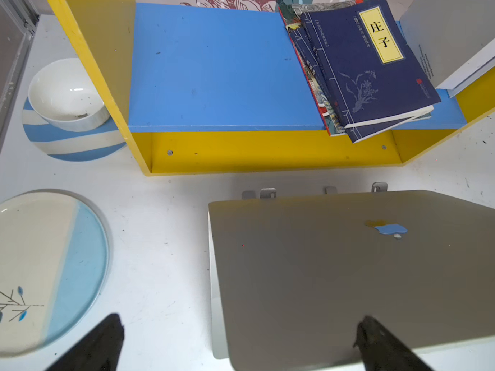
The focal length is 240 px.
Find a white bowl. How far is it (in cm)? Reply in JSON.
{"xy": [66, 101], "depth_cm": 42.0}
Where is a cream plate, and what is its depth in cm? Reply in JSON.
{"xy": [23, 275], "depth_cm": 34.3}
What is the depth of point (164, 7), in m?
0.362
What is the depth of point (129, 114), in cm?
29.6
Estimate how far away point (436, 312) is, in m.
0.139
